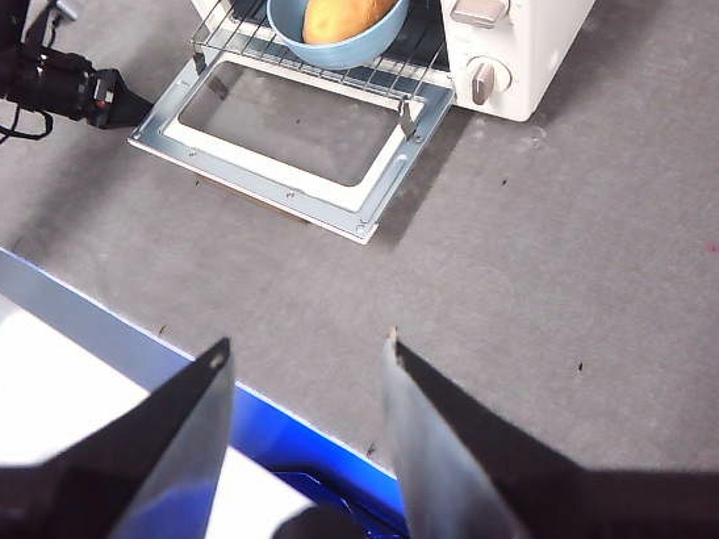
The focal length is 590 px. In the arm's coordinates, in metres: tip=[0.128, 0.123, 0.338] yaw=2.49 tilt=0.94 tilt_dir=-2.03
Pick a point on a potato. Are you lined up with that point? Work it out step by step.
Potato: at (354, 0)
Where the gripper would land if lowered straight down: (425, 520)
Gap right in the picture ≈ -0.010 m
Gap up in the picture ≈ 0.352 m
Picture right, in the arm's axes = (cos(yaw), sin(yaw)) = (cos(2.49), sin(2.49)) = (-0.795, 0.606)
Picture up, in the arm's axes = (-sin(yaw), cos(yaw)) = (-0.606, -0.795)
Move = gap right * picture right + gap up * picture up = -0.010 * (-0.795, 0.606) + 0.352 * (-0.606, -0.795) = (-0.205, -0.286) m
New position = tip + move = (0.128, 0.123) + (-0.205, -0.286) = (-0.077, -0.163) m
Distance to move = sqrt((-0.205)^2 + (-0.286)^2) = 0.352 m
Lined up (within 0.02 m)? 0.352 >= 0.02, so no
